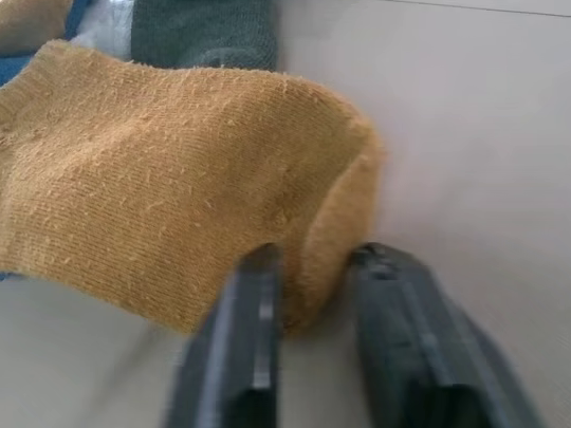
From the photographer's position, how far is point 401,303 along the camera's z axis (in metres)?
0.07

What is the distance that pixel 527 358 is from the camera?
8.6 cm

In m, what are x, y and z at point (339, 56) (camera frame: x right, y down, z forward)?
(0.020, -0.059, 0.155)

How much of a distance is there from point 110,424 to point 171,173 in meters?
0.06

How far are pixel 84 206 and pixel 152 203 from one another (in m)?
0.02

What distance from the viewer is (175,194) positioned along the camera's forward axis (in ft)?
0.34

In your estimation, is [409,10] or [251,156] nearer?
[251,156]

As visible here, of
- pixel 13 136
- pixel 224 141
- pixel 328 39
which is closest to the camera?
pixel 224 141

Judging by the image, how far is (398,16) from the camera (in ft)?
0.52

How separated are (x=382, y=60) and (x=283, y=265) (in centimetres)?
9.1

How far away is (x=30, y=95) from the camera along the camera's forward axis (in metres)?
0.14

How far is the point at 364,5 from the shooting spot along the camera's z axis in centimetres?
16.7

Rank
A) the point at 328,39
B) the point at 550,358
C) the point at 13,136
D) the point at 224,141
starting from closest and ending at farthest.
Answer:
the point at 550,358, the point at 224,141, the point at 13,136, the point at 328,39

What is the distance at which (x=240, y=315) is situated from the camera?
0.07 meters

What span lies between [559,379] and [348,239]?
0.05m

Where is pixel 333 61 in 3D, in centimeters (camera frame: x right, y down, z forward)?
(1.8, -5.7, 15.5)

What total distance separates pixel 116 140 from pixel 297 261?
62 mm

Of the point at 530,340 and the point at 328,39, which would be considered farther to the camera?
the point at 328,39

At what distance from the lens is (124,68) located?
5.36 inches

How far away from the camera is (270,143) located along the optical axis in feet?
0.35

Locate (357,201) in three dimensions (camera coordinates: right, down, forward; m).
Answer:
(0.016, -0.003, 0.095)

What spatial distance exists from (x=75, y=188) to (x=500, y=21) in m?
0.14

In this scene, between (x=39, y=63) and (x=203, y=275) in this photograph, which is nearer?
(x=203, y=275)
